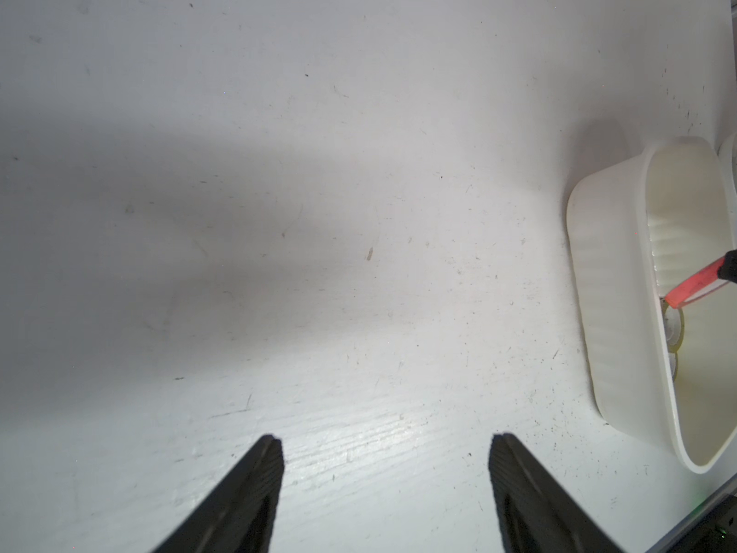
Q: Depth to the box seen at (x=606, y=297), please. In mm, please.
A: 230
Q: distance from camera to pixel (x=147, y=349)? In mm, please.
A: 144
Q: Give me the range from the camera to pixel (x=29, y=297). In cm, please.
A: 13.0
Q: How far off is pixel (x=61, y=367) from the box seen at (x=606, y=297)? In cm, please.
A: 32.4
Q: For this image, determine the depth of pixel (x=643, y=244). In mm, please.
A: 196
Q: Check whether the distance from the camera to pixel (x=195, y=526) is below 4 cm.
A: nope
